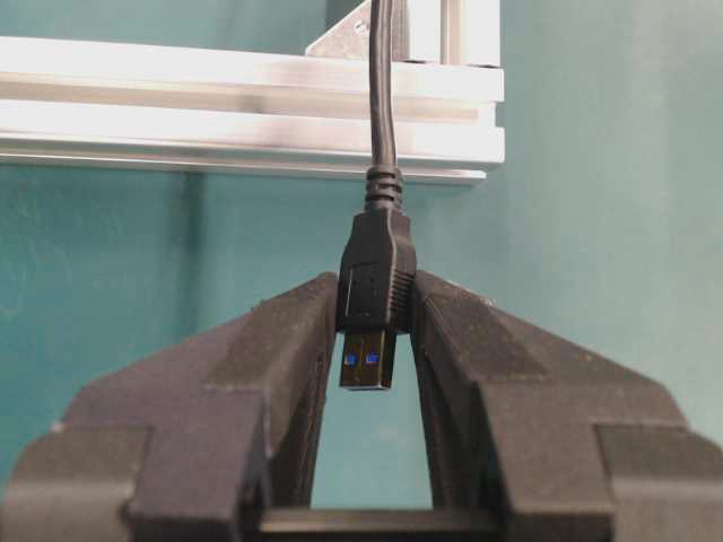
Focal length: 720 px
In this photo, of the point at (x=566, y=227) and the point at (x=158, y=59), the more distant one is the point at (x=566, y=227).
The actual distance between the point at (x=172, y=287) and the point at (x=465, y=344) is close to 14.6cm.
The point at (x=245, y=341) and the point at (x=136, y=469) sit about 3.3cm from each other.
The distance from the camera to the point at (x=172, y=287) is 22.5cm.
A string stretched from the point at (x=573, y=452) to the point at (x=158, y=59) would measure 16.4cm.
